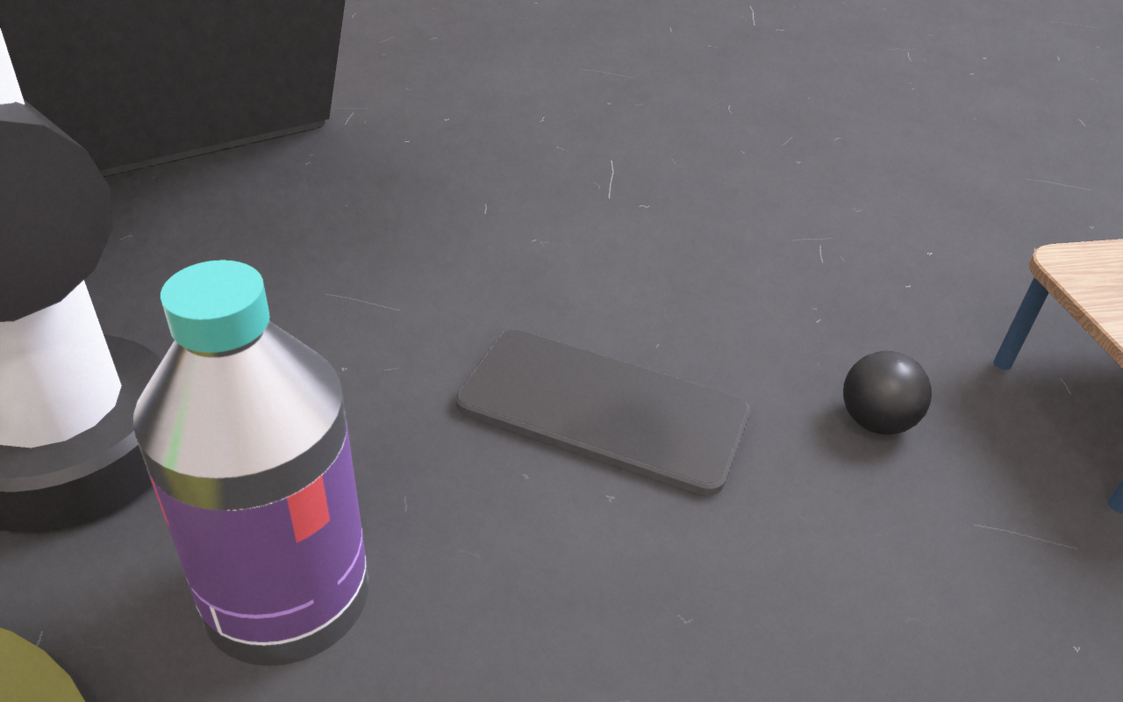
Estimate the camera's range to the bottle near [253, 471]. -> Somewhere near 29.0 cm.
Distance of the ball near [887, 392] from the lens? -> 44.9 cm or so.
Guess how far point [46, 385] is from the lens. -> Somewhere near 37.7 cm.
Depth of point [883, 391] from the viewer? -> 44.9 cm, roughly.
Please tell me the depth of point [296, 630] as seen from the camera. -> 34.9 cm or so.
